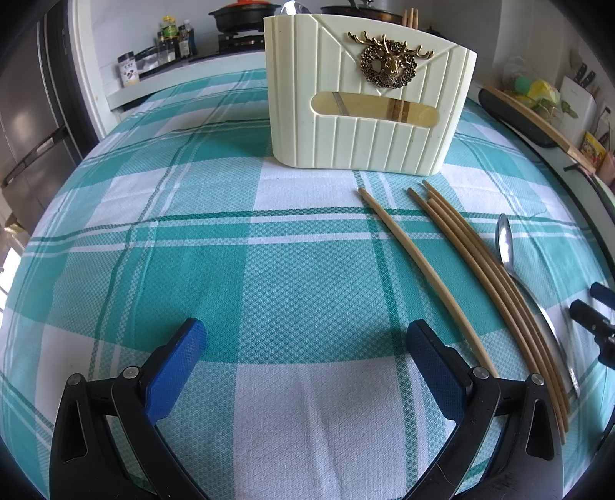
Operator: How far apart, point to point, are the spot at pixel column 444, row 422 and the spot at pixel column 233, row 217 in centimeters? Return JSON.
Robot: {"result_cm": 17.7}
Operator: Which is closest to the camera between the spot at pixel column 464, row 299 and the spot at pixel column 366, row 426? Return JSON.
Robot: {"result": "spot at pixel column 366, row 426"}
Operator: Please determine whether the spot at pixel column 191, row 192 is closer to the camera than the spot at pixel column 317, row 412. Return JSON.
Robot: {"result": false}
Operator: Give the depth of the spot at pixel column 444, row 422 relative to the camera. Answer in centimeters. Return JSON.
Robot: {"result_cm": 7.9}
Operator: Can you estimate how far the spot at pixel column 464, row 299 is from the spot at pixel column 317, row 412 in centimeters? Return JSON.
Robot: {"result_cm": 10.5}
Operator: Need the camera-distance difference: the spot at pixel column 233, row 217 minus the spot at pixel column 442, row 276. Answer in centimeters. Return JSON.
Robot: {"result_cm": 2.7}
